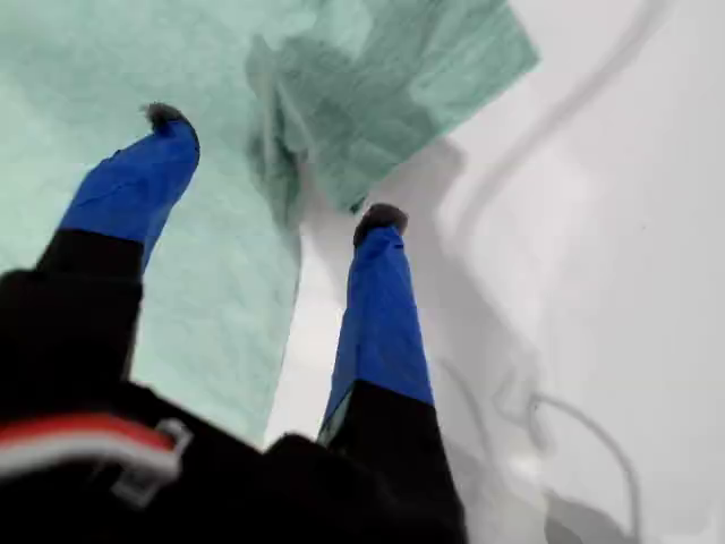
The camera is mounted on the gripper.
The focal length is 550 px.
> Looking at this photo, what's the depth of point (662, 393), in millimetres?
260 millimetres
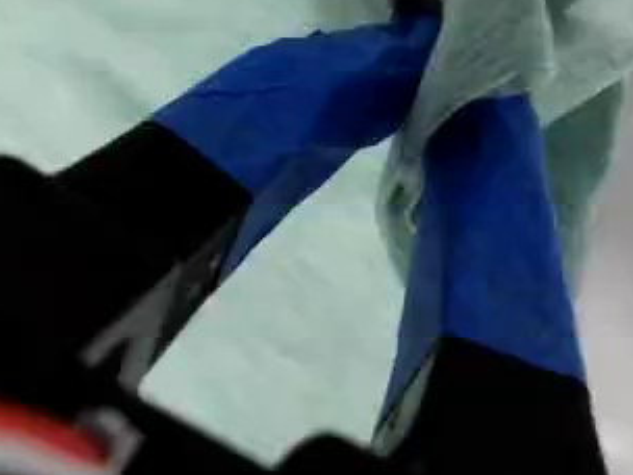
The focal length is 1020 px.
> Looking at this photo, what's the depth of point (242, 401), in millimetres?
354 millimetres
